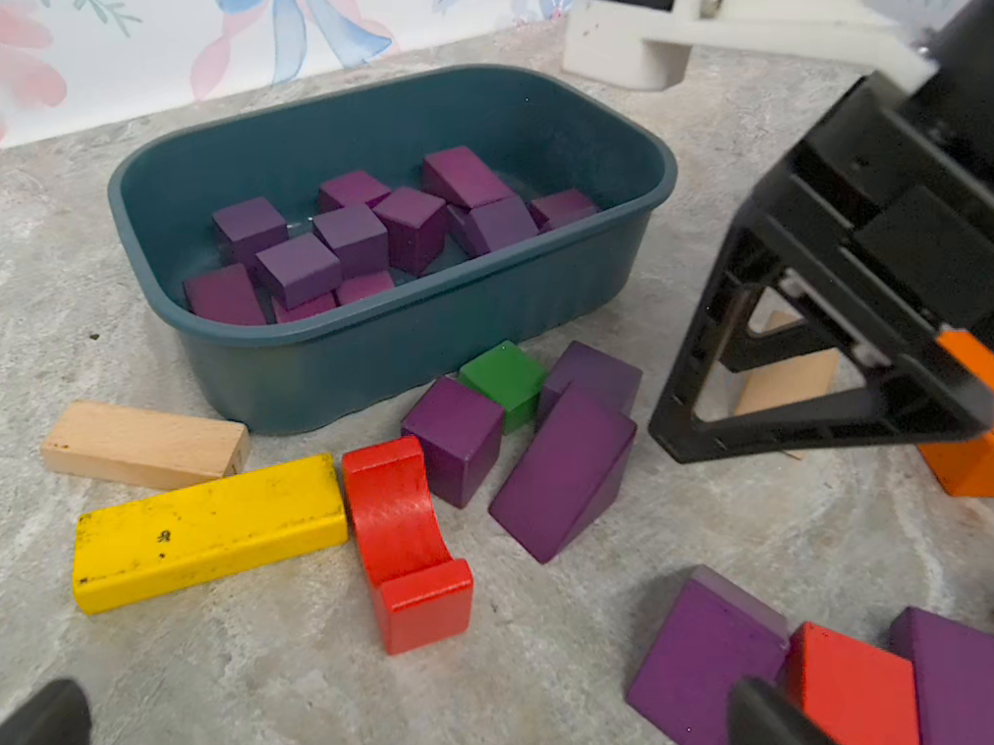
Query: From the tips of the fingers, how far is it to the red arch, in meters?
Result: roughly 0.130 m
Query: Determine if the storage bin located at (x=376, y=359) is positioned left of the end effector. Return a boolean.
Result: true
Query: Is the yellow bar less than 0.1 m from where the fingers end? Return a boolean.
Result: false
Query: What's the left-right separation from the fingertips to the wedge, in meters?
Result: 0.054 m right
Query: Along the gripper's pointing direction, would the storage bin lie beyond a 0.066 m advance? Return a boolean.
Result: true
Query: Please report the distance between the lens and the wedge. (Unit: meters)
Result: roughly 0.234 m
